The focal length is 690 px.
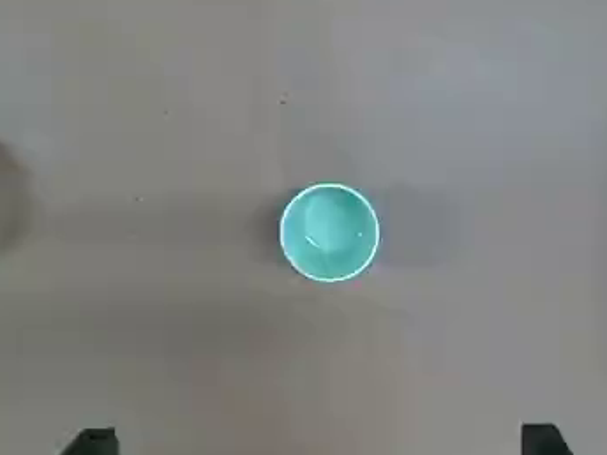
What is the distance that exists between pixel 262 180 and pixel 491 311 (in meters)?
0.24

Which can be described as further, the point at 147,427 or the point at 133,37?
the point at 147,427

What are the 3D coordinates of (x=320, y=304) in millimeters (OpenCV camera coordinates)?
(16, 69, 624)

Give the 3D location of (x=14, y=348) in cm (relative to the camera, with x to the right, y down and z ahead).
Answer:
(-26.0, 10.9, 64.9)

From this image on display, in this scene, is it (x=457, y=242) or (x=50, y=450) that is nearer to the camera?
(x=457, y=242)

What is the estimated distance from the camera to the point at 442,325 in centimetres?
61.8

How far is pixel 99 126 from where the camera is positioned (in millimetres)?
617

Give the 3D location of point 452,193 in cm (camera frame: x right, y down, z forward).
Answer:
(13.4, -3.1, 60.1)

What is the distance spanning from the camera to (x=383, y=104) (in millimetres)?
596

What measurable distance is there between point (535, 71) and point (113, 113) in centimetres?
37.4

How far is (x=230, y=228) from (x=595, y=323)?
0.34 m

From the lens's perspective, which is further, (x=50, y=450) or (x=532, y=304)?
(x=50, y=450)

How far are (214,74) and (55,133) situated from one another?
150 mm

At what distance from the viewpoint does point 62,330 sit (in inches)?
25.35

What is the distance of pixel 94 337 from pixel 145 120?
7.97 inches

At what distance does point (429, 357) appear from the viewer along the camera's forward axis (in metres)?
0.62

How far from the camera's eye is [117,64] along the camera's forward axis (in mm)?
609

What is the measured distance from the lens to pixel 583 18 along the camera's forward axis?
1.877 feet

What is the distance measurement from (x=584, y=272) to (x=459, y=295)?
11.5cm

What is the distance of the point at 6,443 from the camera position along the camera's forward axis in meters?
0.66

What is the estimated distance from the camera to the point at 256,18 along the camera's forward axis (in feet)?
1.95
